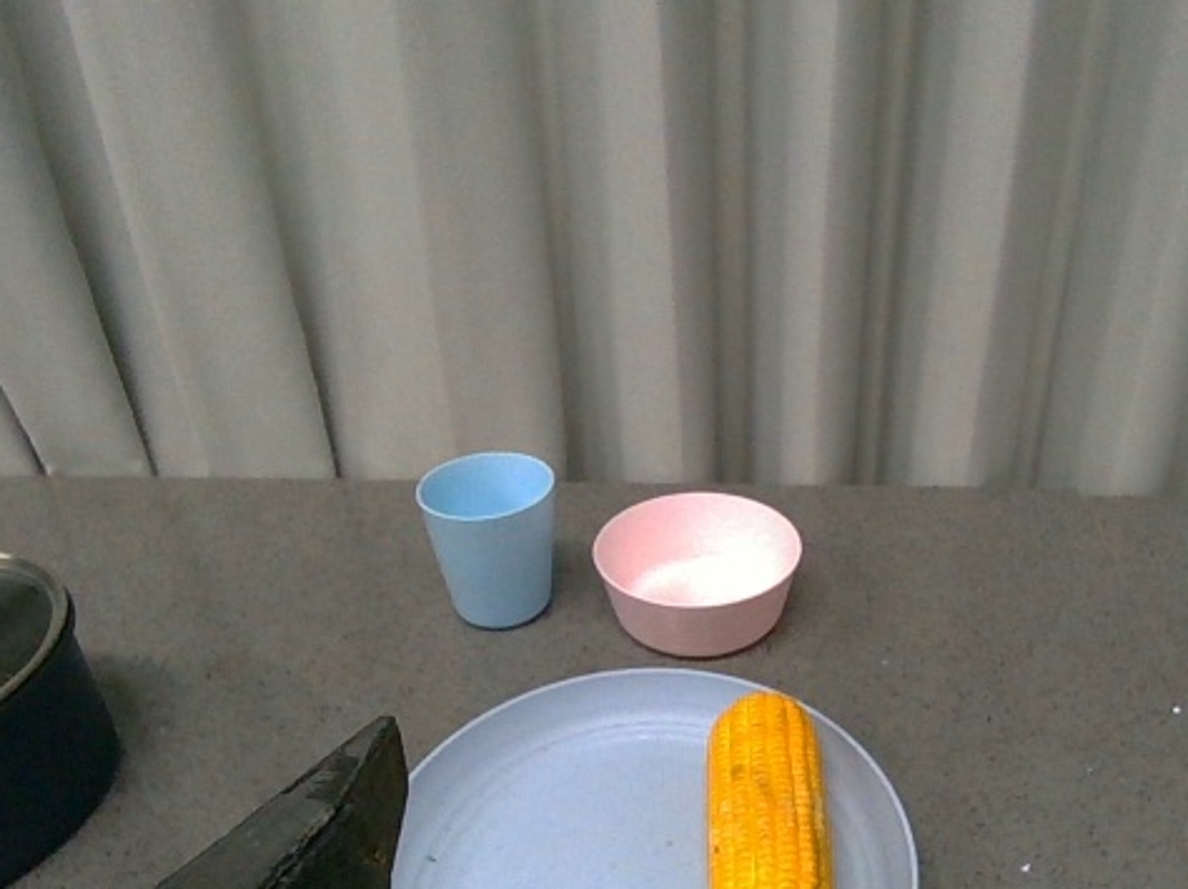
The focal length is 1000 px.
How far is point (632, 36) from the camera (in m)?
0.59
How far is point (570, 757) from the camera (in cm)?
47.7
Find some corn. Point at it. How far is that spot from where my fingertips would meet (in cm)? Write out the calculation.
Where the fingertips would meet: at (791, 742), depth ≈ 10.0 cm
Corn: at (770, 855), depth ≈ 37.6 cm
Ahead = object depth − fingertip depth = 37.6 − 10.0 = 27.6 cm
Right of the fingertips ≈ 1.4 cm
Down from the fingertips ≈ 10.5 cm
Distance = √(ahead² + right² + down²) = √(27.6² + 1.4² + 10.5²) = 29.6 cm
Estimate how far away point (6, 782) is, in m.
0.42
